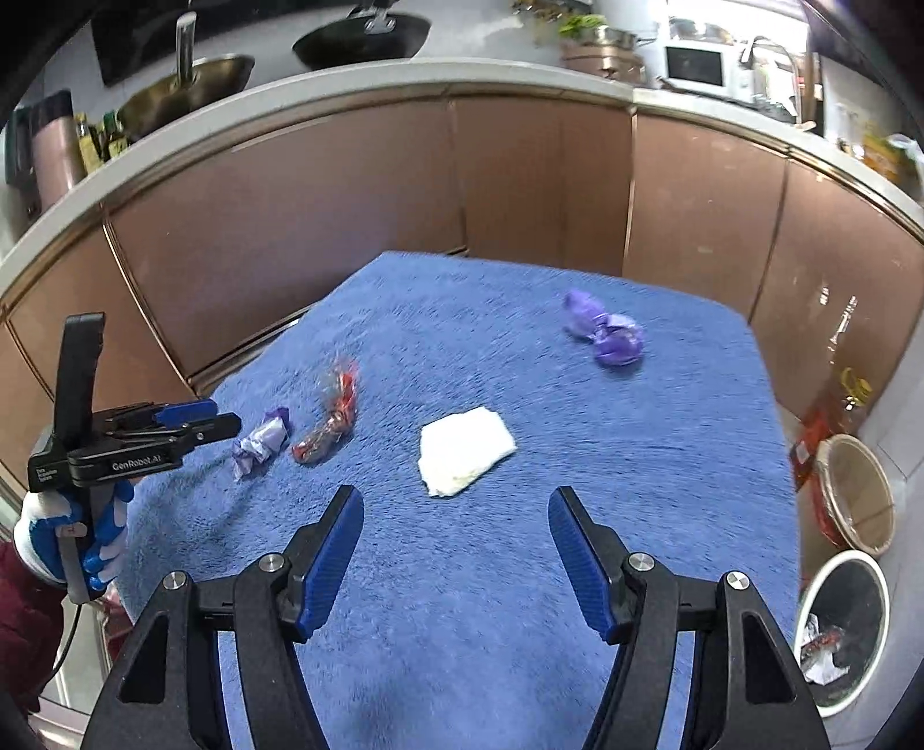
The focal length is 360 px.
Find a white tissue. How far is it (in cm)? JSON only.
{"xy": [465, 450], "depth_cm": 25.6}
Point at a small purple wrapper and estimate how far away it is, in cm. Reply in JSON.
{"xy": [260, 441], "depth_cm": 27.4}
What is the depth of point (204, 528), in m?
0.237
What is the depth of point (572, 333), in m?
0.361
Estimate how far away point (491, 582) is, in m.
0.200
